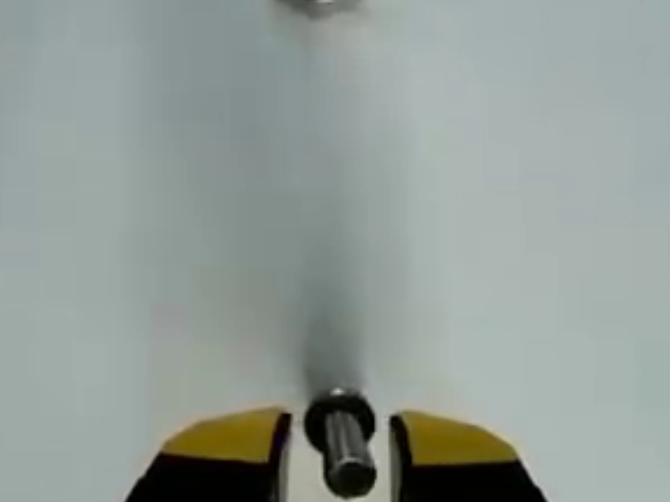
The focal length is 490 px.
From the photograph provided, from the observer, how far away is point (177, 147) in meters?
0.151

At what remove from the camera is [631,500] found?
13.6 cm

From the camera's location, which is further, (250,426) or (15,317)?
(15,317)

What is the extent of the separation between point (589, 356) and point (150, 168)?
155 mm

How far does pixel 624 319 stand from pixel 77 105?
0.204 metres

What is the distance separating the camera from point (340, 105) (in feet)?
0.508

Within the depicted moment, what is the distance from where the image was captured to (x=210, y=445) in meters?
0.090

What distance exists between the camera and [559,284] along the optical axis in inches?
5.80

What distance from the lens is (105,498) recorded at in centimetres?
13.2

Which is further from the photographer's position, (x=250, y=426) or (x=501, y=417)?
(x=501, y=417)

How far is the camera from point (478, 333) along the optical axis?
0.474 ft

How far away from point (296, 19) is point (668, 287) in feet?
0.541

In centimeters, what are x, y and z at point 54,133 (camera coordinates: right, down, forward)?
(-9.9, -4.0, 15.1)

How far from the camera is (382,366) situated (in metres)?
0.142

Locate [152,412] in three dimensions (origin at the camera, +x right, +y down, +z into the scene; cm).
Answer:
(-5.5, 5.0, 13.8)

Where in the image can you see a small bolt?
[345,447]

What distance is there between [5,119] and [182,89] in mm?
73
